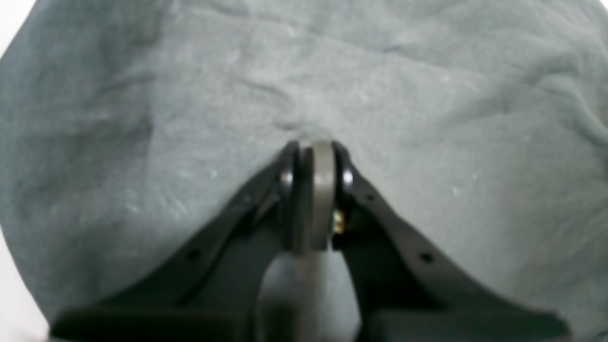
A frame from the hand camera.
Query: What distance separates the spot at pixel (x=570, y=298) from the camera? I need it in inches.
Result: 6.4 in
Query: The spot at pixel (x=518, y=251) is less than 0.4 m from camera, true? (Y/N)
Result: Y
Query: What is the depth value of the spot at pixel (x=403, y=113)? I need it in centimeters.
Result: 14.5 cm
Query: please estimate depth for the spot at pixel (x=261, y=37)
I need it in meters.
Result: 0.121 m
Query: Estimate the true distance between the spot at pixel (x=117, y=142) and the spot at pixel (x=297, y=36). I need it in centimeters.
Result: 9.5 cm
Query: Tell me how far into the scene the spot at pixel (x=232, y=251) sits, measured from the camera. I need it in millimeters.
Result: 68 mm
